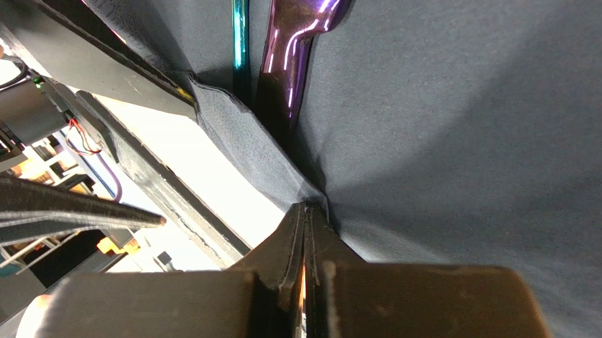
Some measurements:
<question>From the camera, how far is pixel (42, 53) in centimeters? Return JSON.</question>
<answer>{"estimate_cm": 13.3}</answer>
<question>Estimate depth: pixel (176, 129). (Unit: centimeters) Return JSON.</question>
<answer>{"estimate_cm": 21.3}</answer>
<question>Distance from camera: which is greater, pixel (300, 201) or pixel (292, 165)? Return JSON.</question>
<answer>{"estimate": "pixel (300, 201)"}</answer>
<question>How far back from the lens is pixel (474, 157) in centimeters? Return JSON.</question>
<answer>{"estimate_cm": 7.9}</answer>
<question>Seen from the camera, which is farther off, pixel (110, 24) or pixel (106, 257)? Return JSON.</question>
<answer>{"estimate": "pixel (106, 257)"}</answer>
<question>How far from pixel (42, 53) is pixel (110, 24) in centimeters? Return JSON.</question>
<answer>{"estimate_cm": 5.2}</answer>
